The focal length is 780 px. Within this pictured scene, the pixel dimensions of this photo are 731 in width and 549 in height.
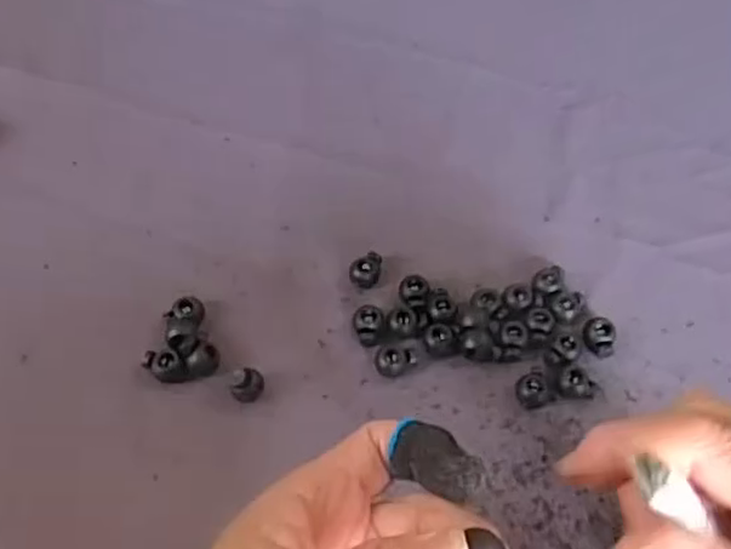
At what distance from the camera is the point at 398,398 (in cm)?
36.7

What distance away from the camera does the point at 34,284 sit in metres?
0.399

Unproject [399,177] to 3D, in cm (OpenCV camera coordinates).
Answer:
(1.9, -5.6, 44.8)

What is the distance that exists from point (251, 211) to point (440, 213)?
105 mm

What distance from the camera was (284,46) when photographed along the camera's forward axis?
1.720 feet

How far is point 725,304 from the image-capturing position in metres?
0.410

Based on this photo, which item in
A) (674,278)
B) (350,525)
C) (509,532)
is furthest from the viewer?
(674,278)

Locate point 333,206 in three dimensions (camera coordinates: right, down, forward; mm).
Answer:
(-18, -38, 434)

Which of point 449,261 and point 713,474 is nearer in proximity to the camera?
point 713,474

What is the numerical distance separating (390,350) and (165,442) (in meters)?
0.110

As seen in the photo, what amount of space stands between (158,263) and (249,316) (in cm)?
5.7

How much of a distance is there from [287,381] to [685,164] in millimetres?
275

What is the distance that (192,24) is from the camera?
0.537m

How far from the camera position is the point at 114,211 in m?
0.424

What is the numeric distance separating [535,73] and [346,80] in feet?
0.437

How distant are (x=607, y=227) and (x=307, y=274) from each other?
0.169m

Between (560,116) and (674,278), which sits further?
(560,116)

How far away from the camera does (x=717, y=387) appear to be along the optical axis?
0.377 meters

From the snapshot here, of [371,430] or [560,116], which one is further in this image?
[560,116]

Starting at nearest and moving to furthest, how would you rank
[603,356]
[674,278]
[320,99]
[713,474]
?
[713,474] < [603,356] < [674,278] < [320,99]

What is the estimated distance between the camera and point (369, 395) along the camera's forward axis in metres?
0.368

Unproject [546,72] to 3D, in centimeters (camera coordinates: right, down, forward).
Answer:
(12.4, -13.9, 53.3)

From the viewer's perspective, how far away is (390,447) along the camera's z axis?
260mm
